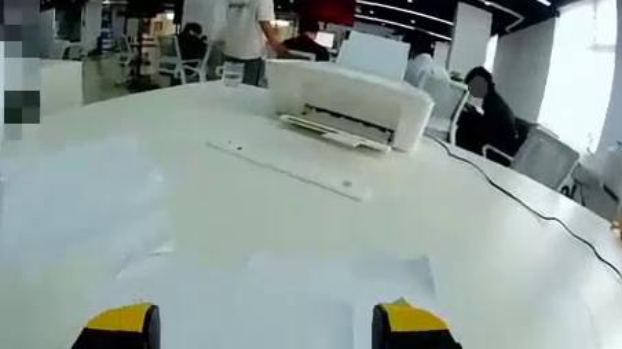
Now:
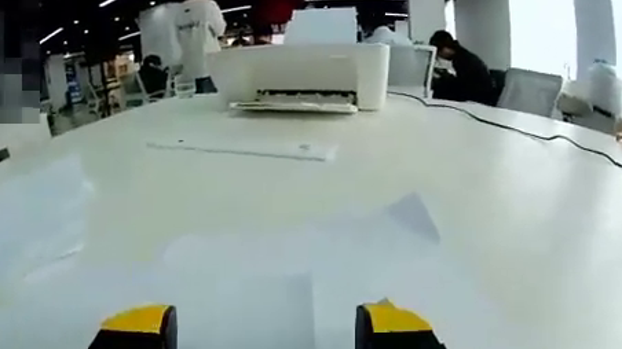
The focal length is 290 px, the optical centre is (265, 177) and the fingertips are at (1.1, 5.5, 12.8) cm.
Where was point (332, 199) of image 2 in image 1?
[364, 242]
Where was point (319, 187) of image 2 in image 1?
[356, 229]
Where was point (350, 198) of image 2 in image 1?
[378, 244]
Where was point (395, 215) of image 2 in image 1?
[408, 267]
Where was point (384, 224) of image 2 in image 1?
[399, 273]
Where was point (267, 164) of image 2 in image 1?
[315, 195]
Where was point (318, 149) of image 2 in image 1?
[357, 187]
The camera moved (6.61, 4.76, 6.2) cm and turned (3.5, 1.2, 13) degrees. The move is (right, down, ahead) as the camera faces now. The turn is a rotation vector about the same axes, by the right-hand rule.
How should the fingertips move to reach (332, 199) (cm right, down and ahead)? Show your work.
Match in image 1: (364, 242)
Lens distortion: too large to triangulate
Depth by eye ≈ 23.9 cm
Right of the camera = (x - centre x) · depth / focal length = (332 - 265) · 23.9 / 290 = 5.5 cm
Down from the camera = (y - centre y) · depth / focal length = (199 - 177) · 23.9 / 290 = 1.8 cm
From the fingertips = (right, down, depth) - fingertips = (5.5, 1.8, 23.9) - (1.1, 5.5, 12.8) = (4.4, -3.7, 11.1) cm
If I closed now, would that point be between the fingertips? no
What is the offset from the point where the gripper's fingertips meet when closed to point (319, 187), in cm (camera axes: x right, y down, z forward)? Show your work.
Match in image 1: (356, 229)
Lens distortion: too large to triangulate
Depth by eye ≈ 26.2 cm
Right of the camera = (x - centre x) · depth / focal length = (319 - 265) · 26.2 / 290 = 4.9 cm
Down from the camera = (y - centre y) · depth / focal length = (187 - 177) · 26.2 / 290 = 0.9 cm
From the fingertips = (right, down, depth) - fingertips = (4.9, 0.9, 26.2) - (1.1, 5.5, 12.8) = (3.8, -4.6, 13.4) cm
If I closed now, would that point be between the fingertips? no
